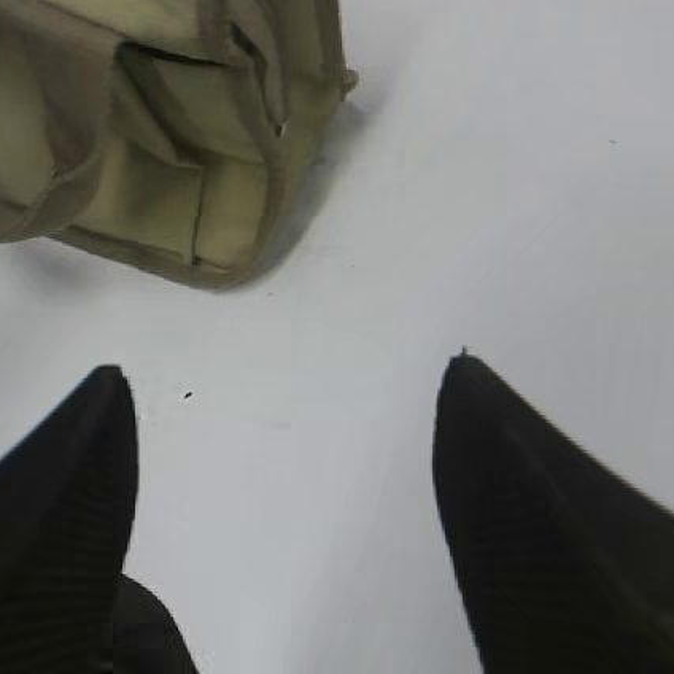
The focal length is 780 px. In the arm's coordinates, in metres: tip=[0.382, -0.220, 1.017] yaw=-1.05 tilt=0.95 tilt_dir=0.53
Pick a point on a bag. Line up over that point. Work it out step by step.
Bag: pixel (116, 85)
Where the gripper would land: (283, 611)
Offset right in the image ~ -0.064 m
Offset up in the image ~ 0.180 m
Image right, in the arm's axes = (cos(yaw), sin(yaw)) = (cos(-1.05), sin(-1.05)) = (0.498, -0.867)
Image up, in the arm's axes = (-sin(yaw), cos(yaw)) = (0.867, 0.498)
Move = offset right * image right + offset up * image up = -0.064 * (0.498, -0.867) + 0.180 * (0.867, 0.498) = (0.124, 0.145) m
New position = tip + move = (0.382, -0.220) + (0.124, 0.145) = (0.506, -0.075) m
Length of the move = sqrt(0.124**2 + 0.145**2) = 0.191 m
Already lined up (within 0.02 m)? 0.191 >= 0.02, so no
